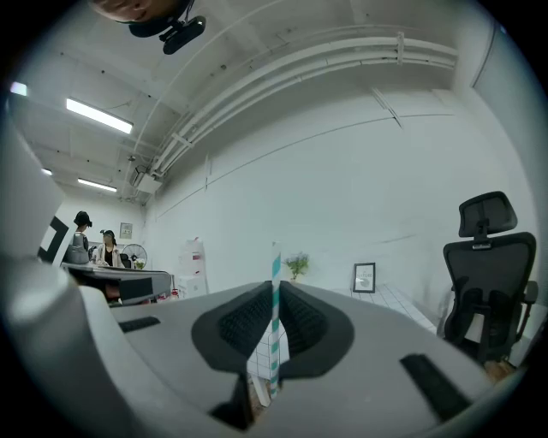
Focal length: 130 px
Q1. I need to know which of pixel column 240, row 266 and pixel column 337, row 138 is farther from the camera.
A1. pixel column 240, row 266

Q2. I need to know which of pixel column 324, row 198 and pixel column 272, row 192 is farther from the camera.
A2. pixel column 272, row 192

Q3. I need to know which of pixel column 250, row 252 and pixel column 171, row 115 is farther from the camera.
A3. pixel column 171, row 115

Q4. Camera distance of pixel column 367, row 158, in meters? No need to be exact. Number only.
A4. 0.9

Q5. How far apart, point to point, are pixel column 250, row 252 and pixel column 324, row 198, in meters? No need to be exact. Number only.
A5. 0.9

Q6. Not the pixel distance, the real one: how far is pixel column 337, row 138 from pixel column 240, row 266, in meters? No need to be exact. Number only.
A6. 1.7

